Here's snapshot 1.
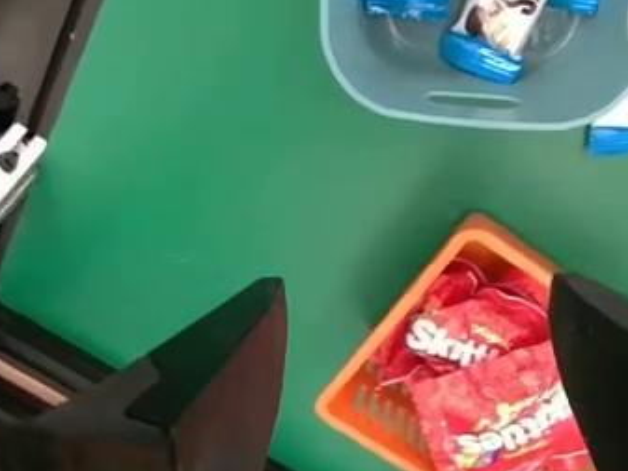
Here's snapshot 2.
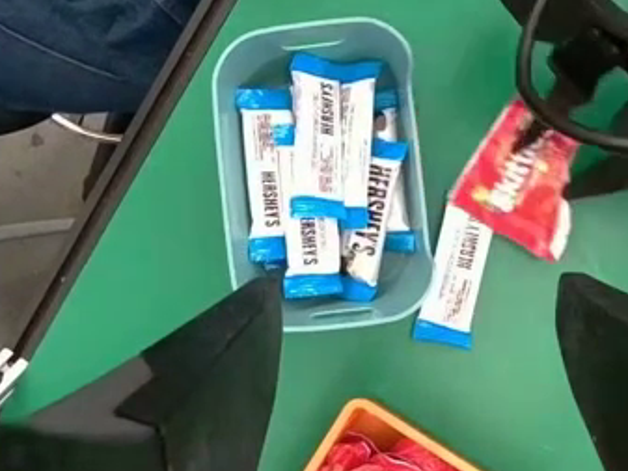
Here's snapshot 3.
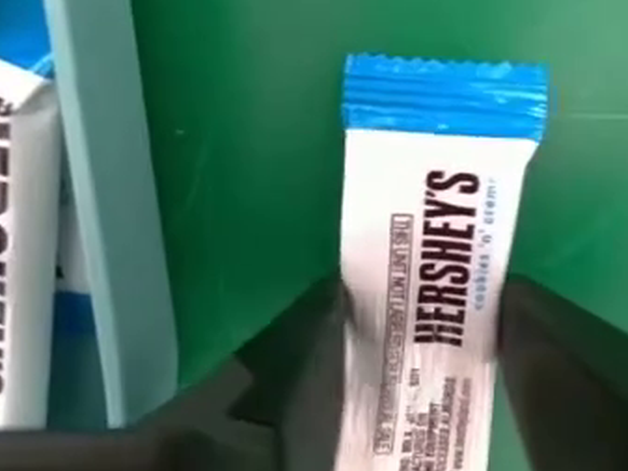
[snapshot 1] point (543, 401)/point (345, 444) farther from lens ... point (345, 444)
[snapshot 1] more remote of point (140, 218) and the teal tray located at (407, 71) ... point (140, 218)
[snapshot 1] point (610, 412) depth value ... 0.084 m
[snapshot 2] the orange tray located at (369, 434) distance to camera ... 0.350 m
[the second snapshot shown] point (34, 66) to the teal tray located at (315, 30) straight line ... 0.286 m
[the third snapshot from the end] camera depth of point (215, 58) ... 0.271 m
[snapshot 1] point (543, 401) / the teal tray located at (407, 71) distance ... 0.148 m
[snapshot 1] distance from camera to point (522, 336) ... 0.252 m
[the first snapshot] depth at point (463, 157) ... 0.265 m
